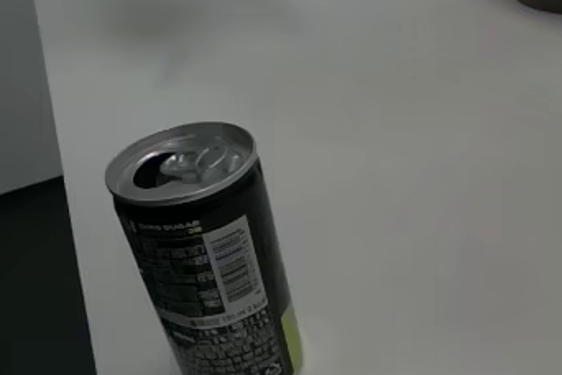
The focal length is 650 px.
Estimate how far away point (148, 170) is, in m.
0.220
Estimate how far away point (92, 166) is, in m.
0.434
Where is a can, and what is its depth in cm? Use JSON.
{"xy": [207, 260], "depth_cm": 21.4}
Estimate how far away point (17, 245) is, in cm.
175.1
